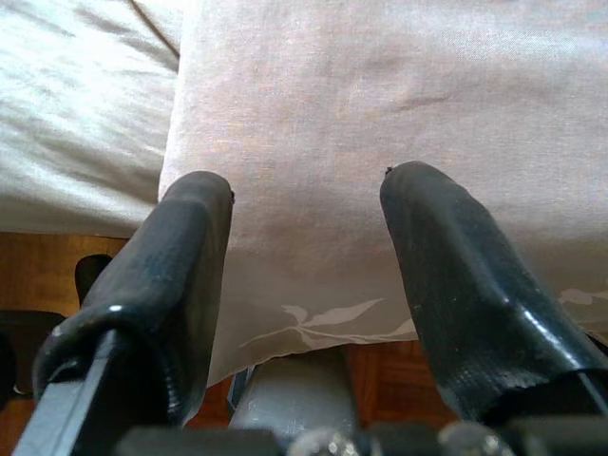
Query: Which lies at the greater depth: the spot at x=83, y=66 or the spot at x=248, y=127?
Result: spot at x=83, y=66
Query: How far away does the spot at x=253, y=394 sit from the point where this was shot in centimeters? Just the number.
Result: 23.4
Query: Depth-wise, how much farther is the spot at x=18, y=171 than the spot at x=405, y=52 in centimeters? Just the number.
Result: 10.7
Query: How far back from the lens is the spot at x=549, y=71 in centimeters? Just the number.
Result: 13.7
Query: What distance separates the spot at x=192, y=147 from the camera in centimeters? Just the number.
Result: 15.8
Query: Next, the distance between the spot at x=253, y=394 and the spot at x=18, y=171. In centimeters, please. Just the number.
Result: 20.6
